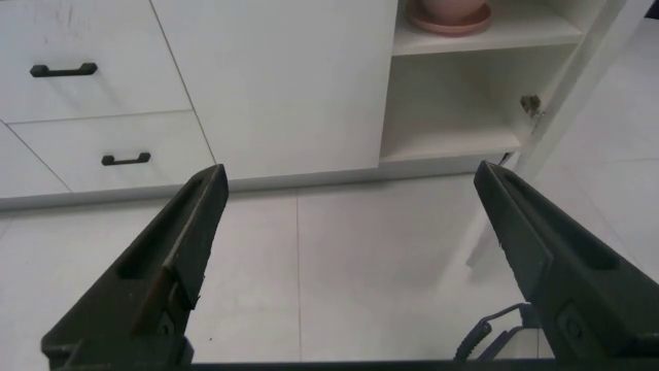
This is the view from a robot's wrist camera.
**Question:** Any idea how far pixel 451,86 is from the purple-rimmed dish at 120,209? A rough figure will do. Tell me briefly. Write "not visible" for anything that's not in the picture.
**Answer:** not visible

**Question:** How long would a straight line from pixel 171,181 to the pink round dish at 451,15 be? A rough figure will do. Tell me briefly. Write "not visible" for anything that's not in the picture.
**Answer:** 73 cm

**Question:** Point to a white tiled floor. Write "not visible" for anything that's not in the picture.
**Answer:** 340,269

